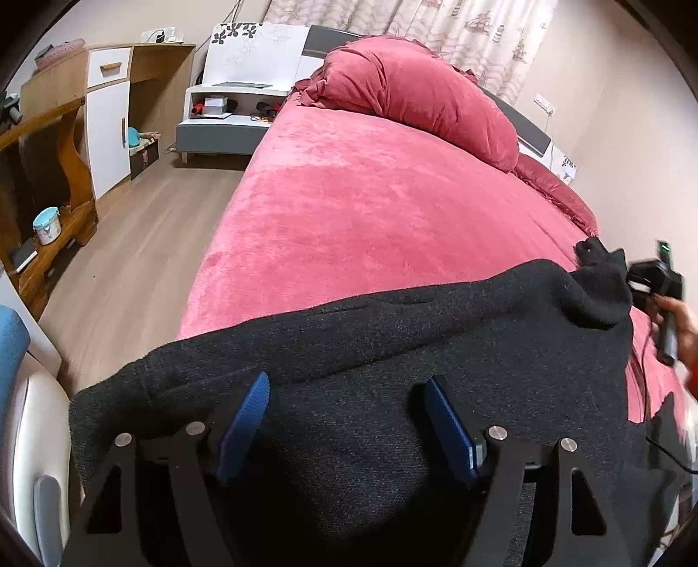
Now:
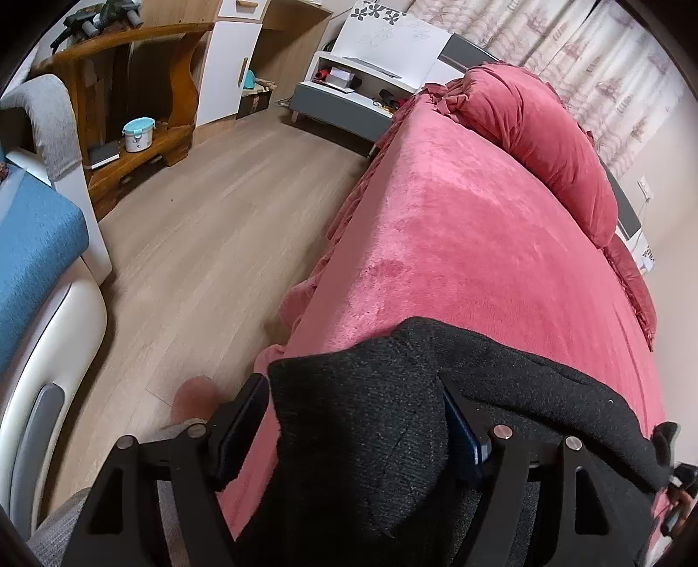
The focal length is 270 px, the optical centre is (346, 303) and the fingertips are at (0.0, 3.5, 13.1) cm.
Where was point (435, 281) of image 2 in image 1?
[251, 254]
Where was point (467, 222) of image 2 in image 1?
[297, 192]
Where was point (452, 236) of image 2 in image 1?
[276, 210]
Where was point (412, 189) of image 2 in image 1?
[245, 185]
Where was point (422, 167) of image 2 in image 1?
[260, 162]
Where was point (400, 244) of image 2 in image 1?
[225, 236]
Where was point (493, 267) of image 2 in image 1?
[322, 220]
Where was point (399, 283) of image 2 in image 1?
[217, 269]
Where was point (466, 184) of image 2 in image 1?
[305, 159]
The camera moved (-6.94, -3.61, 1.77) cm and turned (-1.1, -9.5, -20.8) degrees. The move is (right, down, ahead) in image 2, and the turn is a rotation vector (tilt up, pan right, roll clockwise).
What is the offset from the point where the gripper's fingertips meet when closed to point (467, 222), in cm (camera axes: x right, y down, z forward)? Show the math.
Same point in image 1: (297, 192)
Lens distortion: too large to triangulate
Depth by eye ≈ 20.2 cm
Right of the camera ≈ 10.1 cm
Down from the camera ≈ -6.7 cm
From the fingertips = (right, down, depth) − fingertips = (10.1, -6.7, 20.2) − (0.0, 3.5, 13.1) = (10.1, -10.2, 7.1) cm
Would the fingertips close on that exact spot? no
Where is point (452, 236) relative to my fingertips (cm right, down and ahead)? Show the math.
Same point in image 1: (276, 210)
Lens distortion: too large to triangulate
Depth by eye ≈ 18.1 cm
Right of the camera ≈ 7.7 cm
Down from the camera ≈ -4.8 cm
From the fingertips = (right, down, depth) − fingertips = (7.7, -4.8, 18.1) − (0.0, 3.5, 13.1) = (7.7, -8.3, 5.0) cm
Would the fingertips close on that exact spot? no
